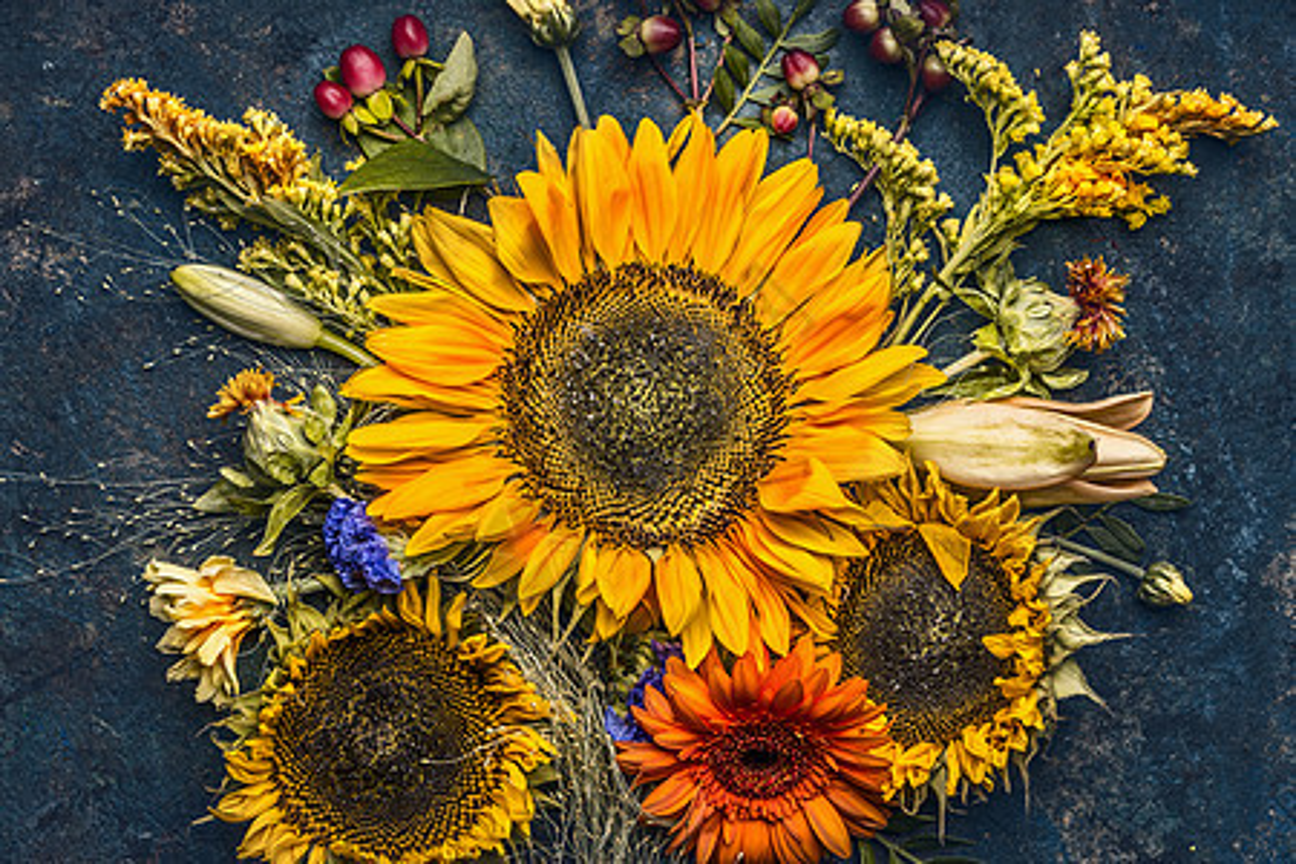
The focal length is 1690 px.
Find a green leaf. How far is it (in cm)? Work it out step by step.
Location: (413, 171)
Endpoints: (344, 182), (488, 174)
Size in the image = √((488 - 344)² + (182 - 174)²) = 144 px
Actual size ≈ 3.9 cm
Distance from the camera = focal length × actual size / size in the image = 1690 × 3.9 / 144 = 45.8 cm
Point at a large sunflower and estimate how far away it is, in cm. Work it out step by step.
Location: (640, 384)
Endpoints: (347, 390), (934, 378)
Size in the image = √((934 - 347)² + (390 - 378)²) = 587 px
Actual size ≈ 15.5 cm
Distance from the camera = focal length × actual size / size in the image = 1690 × 15.5 / 587 = 44.6 cm
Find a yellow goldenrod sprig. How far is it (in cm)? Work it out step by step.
Location: (897, 191)
Endpoints: (836, 110), (920, 286)
Size in the image = √((920 - 836)² + (286 - 110)²) = 195 px
Actual size ≈ 5.4 cm
Distance from the camera = focal length × actual size / size in the image = 1690 × 5.4 / 195 = 46.8 cm
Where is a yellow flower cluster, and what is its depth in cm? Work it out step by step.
Location: (1118, 145)
Endpoints: (995, 191), (1234, 99)
Size in the image = √((1234 - 995)² + (191 - 99)²) = 256 px
Actual size ≈ 7.1 cm
Distance from the camera = focal length × actual size / size in the image = 1690 × 7.1 / 256 = 46.9 cm
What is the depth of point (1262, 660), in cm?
49.3
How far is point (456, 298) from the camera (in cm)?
44.1
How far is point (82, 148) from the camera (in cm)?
46.7
